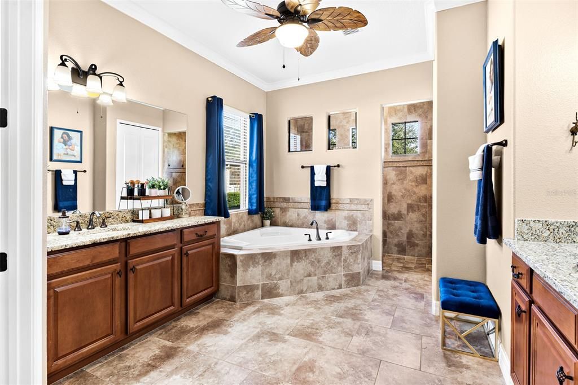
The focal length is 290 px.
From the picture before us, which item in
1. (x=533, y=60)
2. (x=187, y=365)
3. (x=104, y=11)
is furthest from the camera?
(x=104, y=11)

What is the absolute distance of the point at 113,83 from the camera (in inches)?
106

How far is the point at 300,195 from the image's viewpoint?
15.8ft

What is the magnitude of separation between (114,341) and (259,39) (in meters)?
2.67

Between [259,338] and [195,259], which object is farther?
[195,259]

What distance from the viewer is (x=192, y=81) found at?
355cm

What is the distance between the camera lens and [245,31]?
130 inches

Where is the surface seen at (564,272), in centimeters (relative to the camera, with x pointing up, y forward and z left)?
(-32, 114, -109)

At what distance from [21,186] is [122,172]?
5.89 ft

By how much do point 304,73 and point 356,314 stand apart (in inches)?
139

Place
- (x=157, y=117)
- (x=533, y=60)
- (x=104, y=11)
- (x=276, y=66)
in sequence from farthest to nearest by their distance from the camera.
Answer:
(x=276, y=66), (x=157, y=117), (x=104, y=11), (x=533, y=60)

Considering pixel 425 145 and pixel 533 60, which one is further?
pixel 425 145

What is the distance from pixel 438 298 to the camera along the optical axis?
2750mm

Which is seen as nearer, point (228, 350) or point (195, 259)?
point (228, 350)

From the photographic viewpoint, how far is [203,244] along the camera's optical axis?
2.98 m

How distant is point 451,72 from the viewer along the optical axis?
260 centimetres

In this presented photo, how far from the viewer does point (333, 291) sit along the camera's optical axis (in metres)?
3.45

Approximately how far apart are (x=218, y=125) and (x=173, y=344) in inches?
101

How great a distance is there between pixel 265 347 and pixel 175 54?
320 centimetres

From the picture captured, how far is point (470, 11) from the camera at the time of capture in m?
2.53

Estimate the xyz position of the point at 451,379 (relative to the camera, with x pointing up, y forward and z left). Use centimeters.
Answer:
(-120, 185, -104)

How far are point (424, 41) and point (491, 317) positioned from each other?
123 inches

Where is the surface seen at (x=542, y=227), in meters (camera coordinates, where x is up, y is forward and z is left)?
(-0.20, 1.66, -1.46)
